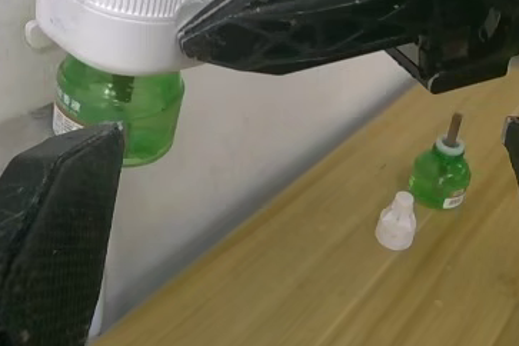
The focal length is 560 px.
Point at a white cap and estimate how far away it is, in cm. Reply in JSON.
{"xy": [396, 226], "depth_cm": 38.1}
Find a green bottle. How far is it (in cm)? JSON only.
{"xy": [92, 97], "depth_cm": 16.9}
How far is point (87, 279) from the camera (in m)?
0.08
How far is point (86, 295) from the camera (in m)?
0.08
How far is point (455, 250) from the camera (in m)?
0.39
